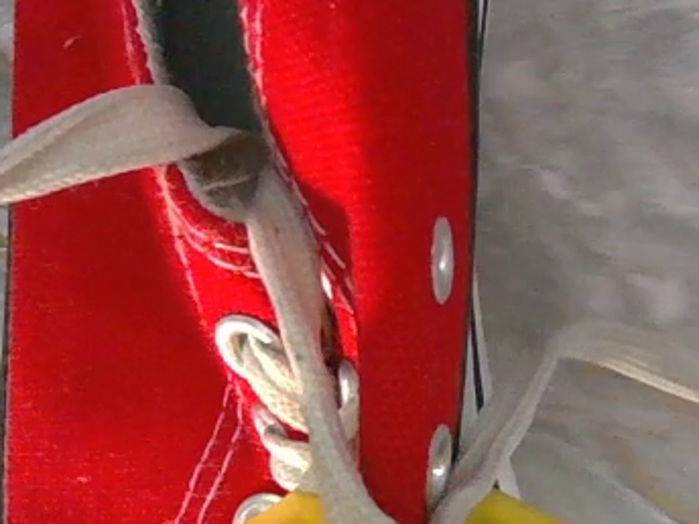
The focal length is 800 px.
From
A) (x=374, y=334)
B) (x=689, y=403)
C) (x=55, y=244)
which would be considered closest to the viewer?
(x=374, y=334)

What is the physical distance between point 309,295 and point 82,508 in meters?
0.05

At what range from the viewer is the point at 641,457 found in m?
0.15

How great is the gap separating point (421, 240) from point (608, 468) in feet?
0.32

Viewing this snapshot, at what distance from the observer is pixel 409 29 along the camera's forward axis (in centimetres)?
7.7

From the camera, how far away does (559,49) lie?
155 millimetres

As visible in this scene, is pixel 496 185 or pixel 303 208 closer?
pixel 303 208

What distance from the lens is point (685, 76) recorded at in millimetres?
150

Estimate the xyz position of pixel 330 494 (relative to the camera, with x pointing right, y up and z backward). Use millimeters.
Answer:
(-2, -22, -74)

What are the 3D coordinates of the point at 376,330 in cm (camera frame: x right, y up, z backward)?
(0.3, -0.6, -7.6)

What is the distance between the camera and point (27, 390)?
10.9 cm

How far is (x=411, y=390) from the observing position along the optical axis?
3.07 inches

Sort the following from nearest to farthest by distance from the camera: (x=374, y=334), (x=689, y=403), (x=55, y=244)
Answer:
(x=374, y=334), (x=55, y=244), (x=689, y=403)

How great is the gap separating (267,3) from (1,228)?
4.74 inches

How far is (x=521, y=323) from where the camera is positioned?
6.14 inches

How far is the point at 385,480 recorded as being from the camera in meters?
0.08

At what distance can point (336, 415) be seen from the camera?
78 mm

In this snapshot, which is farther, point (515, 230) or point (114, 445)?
point (515, 230)

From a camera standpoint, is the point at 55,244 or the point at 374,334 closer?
the point at 374,334

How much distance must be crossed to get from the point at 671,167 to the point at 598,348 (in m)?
0.04

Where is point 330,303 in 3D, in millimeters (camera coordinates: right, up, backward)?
(-2, -4, -84)
